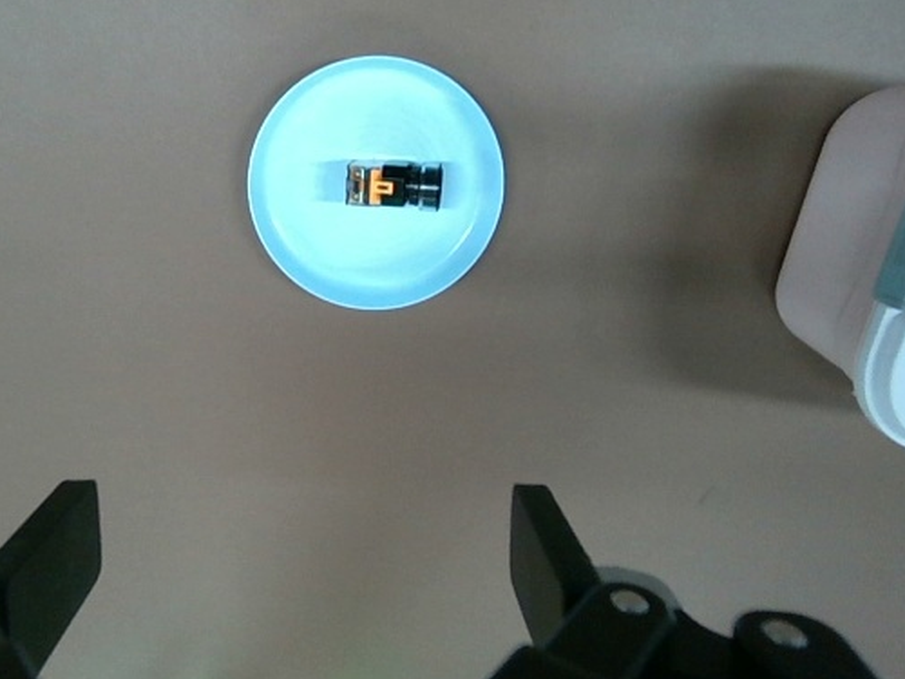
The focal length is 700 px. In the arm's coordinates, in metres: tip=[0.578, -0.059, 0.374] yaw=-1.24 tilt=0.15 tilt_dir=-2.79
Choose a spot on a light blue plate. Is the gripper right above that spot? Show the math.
Light blue plate: at (377, 109)
Going straight down, the gripper lands at: (333, 224)
Offset right in the picture ≈ 0.033 m
Offset up in the picture ≈ 0.085 m
Picture right, in the arm's axes = (cos(yaw), sin(yaw)) = (cos(-1.24), sin(-1.24)) = (0.325, -0.946)
Picture up, in the arm's axes = (-sin(yaw), cos(yaw)) = (0.946, 0.325)
Move = offset right × picture right + offset up × picture up = 0.033 × (0.325, -0.946) + 0.085 × (0.946, 0.325) = (0.091, -0.004) m
New position = tip + move = (0.578, -0.059) + (0.091, -0.004) = (0.669, -0.063) m
Length of the move = √(0.091² + (-0.004)²) = 0.091 m
Lined up (within 0.02 m)? 0.091 ≥ 0.02, so no
